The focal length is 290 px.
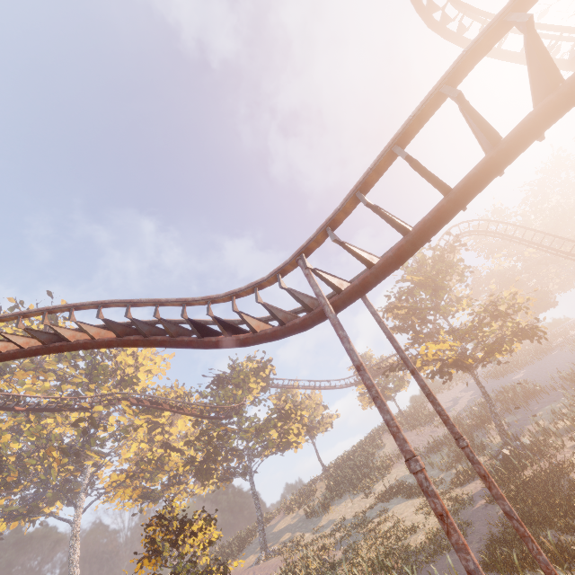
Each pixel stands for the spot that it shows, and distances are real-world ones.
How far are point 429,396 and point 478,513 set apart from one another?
16372mm

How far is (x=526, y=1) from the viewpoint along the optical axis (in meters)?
3.79

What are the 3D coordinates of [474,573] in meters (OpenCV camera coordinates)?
(1.96, 3.00, 3.01)

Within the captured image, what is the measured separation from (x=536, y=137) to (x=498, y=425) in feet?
81.0

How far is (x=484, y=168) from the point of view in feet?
14.6

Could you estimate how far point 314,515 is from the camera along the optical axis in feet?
105

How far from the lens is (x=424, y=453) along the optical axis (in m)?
30.8

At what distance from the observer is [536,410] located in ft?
82.4

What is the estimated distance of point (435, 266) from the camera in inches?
894

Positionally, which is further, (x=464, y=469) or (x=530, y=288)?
(x=530, y=288)

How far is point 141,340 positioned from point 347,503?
31916mm

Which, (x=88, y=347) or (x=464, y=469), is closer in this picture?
(x=88, y=347)

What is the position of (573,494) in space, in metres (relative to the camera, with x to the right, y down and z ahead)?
(12.39, 8.97, 12.45)

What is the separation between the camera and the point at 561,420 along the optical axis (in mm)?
20219

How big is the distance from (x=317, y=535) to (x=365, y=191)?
32244 mm

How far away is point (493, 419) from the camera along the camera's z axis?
21.8 m

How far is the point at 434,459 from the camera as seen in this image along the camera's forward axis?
91.5 ft

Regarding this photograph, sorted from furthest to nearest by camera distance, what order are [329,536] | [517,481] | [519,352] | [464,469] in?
[519,352]
[329,536]
[464,469]
[517,481]

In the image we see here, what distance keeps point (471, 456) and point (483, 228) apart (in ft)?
223

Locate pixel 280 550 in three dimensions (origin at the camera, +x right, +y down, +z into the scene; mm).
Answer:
(-645, 25137, 27500)

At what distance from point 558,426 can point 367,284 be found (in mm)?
25294

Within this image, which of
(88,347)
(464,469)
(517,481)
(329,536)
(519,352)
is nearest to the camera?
(88,347)

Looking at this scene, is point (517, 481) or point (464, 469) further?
point (464, 469)
